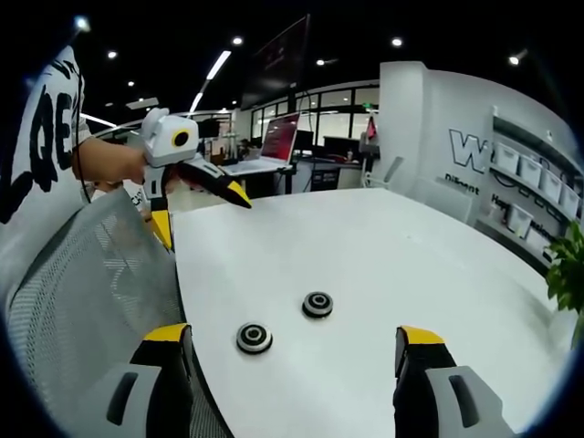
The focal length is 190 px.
Input: State how much farther from the camera point (290, 298) is than point (240, 394). Measure in metres. Round it. Leave out the unit.
Output: 0.14
Input: If I drew a straight line from point (429, 128) to point (391, 279), how long would it be (metres)? Round it. Leave out the unit.
Output: 2.33
Input: From this vantage point, how far off is point (454, 286) (metres)? Round it. Leave out the unit.
Output: 0.31
Input: How far are point (240, 394) and point (290, 298) from each other (metres)? Round it. Leave out the unit.
Output: 0.17
Input: Camera-to-point (454, 179) range (metres)? Round it. Leave out the unit.
Output: 1.58
